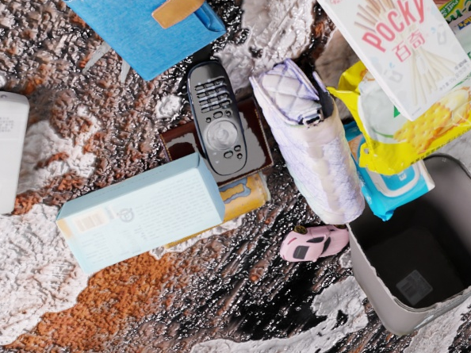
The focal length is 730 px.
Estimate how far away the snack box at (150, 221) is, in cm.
82.6
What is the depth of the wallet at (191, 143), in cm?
86.6
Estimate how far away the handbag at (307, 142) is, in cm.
86.7
